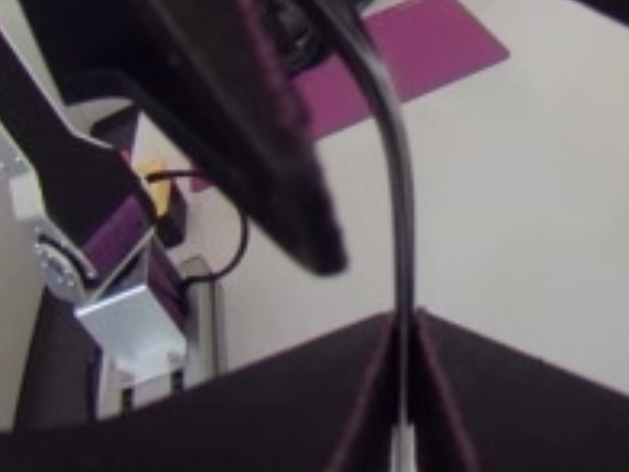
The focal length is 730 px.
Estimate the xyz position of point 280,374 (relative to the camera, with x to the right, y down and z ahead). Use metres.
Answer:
(-0.004, 0.014, 0.073)

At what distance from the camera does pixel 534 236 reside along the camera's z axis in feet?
1.628

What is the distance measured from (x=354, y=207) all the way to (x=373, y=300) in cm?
11.7

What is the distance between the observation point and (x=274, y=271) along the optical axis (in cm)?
58.7

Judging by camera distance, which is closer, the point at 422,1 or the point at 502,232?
the point at 502,232

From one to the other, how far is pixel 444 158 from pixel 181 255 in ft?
0.829

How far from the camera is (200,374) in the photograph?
47.0 centimetres

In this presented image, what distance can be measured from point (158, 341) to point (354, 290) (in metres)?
0.146

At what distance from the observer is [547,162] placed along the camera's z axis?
550 mm

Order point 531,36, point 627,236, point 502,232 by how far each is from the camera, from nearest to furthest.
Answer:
point 627,236 < point 502,232 < point 531,36

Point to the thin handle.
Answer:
(402,213)

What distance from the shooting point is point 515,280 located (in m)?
0.472

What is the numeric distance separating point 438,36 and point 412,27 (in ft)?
0.184

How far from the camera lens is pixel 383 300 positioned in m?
0.513

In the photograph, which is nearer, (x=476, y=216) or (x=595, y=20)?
(x=476, y=216)

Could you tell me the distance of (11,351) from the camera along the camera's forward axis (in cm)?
195.8

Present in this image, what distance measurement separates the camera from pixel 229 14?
0.066 metres

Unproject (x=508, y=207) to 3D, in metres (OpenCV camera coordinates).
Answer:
(0.145, -0.020, 0.532)
